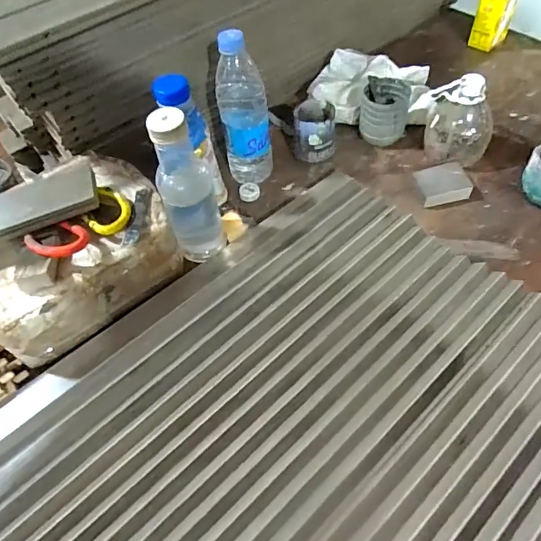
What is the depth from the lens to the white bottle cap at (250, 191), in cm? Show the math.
Edge pixels: (238, 192), (260, 192)
Actual size across the line of sight: about 3.2 cm
Size in the image = 260 - 238 = 22 px
Focal length: about 460 px
Distance from the camera = focal length * actual size / size in the image = 460 * 3.2 / 22 = 66.9 cm
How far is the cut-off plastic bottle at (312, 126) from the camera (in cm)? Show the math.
Edge pixels: (314, 98), (314, 163)
Actual size across the line of sight: about 9.7 cm
Size in the image = 163 - 98 = 65 px
Distance from the camera = focal length * actual size / size in the image = 460 * 9.7 / 65 = 68.6 cm
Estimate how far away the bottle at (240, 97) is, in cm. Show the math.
Edge pixels: (229, 28), (258, 183)
Actual size across the line of sight: about 21.4 cm
Size in the image = sqrt((258 - 229)^2 + (183 - 28)^2) = 158 px
Distance from the camera = focal length * actual size / size in the image = 460 * 21.4 / 158 = 62.3 cm
